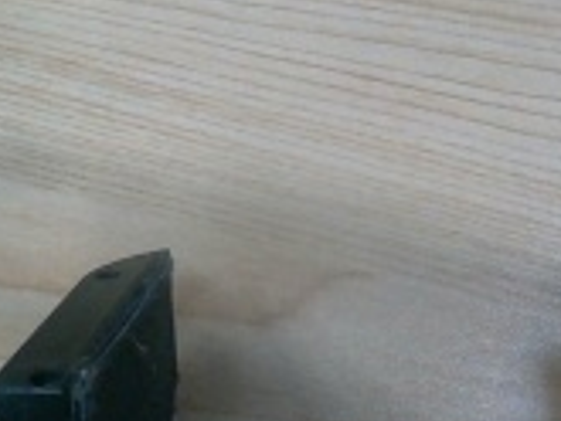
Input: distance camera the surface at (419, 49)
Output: 143 mm
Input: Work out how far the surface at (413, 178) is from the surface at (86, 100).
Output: 61 mm
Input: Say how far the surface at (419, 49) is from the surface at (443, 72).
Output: 8 mm
